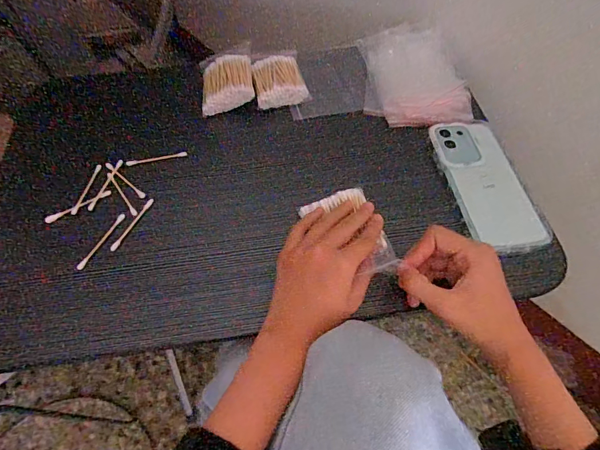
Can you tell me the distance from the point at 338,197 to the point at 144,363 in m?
0.63

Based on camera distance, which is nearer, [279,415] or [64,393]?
[279,415]

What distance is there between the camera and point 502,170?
417 millimetres

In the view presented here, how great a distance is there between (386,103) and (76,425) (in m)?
0.81

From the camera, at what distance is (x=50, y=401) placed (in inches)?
28.77

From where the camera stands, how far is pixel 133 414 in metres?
0.73

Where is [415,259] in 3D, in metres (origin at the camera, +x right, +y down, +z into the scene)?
(0.099, 0.030, 0.330)

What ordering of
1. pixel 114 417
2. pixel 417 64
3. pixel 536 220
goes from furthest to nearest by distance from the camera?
1. pixel 114 417
2. pixel 417 64
3. pixel 536 220

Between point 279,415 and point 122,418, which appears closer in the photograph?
point 279,415

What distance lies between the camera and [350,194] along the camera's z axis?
1.268 feet

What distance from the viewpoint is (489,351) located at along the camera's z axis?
0.30 m

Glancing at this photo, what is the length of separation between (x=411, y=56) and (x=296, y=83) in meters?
0.16

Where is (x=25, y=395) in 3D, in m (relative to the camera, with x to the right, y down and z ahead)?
(-0.559, 0.347, 0.730)

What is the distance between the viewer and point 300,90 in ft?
1.51

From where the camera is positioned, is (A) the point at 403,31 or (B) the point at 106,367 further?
(B) the point at 106,367

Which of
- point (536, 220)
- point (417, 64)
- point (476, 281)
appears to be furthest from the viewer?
point (417, 64)

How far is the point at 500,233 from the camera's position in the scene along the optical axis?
1.255 feet

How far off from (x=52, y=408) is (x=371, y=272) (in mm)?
759

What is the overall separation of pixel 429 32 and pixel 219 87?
0.29 m

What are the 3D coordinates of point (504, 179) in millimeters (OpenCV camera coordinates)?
(215, -49, 413)

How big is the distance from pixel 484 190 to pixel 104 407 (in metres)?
0.78

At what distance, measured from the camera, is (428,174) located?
0.44 m

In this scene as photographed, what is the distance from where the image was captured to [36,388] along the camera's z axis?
73.6cm
